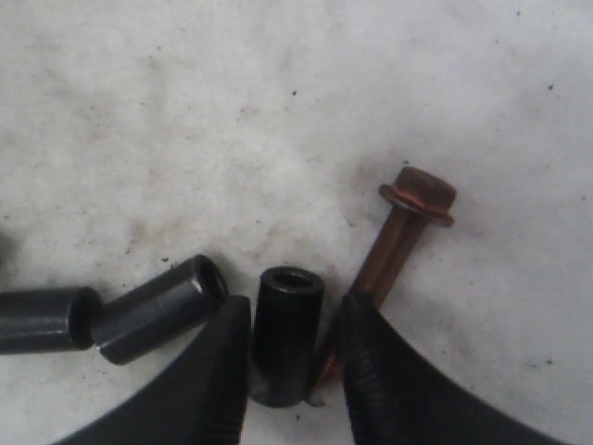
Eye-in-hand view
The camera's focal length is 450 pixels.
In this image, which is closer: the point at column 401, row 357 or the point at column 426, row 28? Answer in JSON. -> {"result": "point at column 401, row 357"}
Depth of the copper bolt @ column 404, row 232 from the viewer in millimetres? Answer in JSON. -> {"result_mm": 117}
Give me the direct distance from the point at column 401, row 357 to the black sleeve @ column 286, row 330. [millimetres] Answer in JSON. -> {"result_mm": 36}
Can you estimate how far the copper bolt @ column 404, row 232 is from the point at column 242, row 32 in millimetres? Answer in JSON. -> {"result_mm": 68}
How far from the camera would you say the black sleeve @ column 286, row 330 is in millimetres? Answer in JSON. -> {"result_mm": 114}
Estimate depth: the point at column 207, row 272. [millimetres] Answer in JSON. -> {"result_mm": 125}
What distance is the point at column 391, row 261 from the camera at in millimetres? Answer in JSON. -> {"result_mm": 120}
